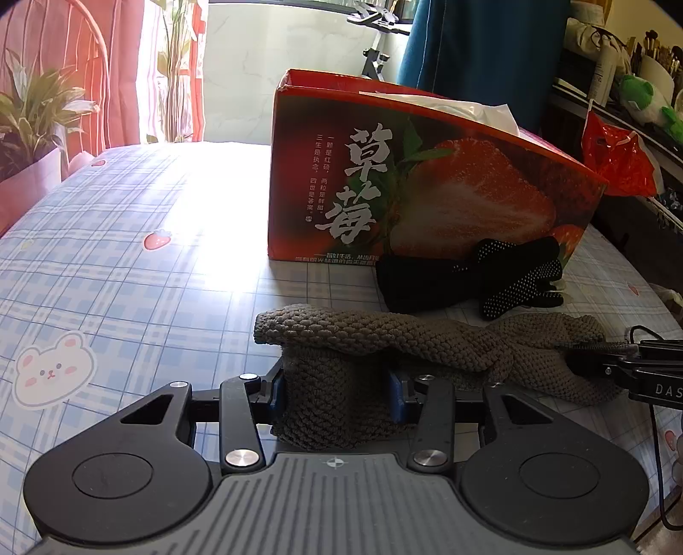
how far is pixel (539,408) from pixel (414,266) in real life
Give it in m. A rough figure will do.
The distance is about 0.16 m.
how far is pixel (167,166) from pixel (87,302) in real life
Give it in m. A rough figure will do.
The distance is about 0.26 m.
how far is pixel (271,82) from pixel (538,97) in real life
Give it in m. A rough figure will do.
The distance is about 1.72 m.
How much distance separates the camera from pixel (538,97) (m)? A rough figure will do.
The camera is 0.43 m from pixel (538,97).
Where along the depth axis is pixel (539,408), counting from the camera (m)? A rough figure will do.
Pixel (539,408) sits about 0.07 m away.
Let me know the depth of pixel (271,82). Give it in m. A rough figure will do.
Pixel (271,82) sits about 1.65 m away.
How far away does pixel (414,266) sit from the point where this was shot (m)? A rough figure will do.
Roughly 0.22 m.
